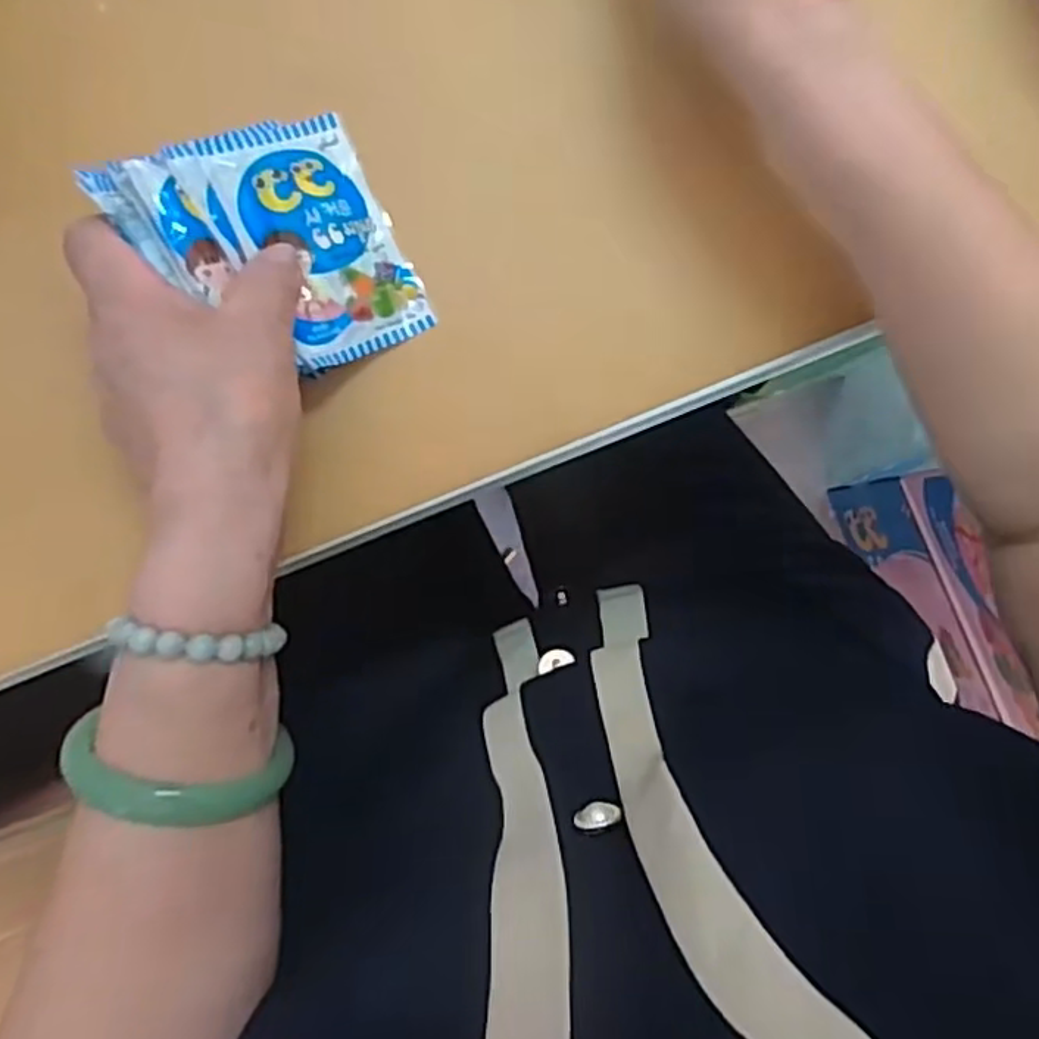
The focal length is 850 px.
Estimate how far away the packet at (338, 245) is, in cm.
37.2
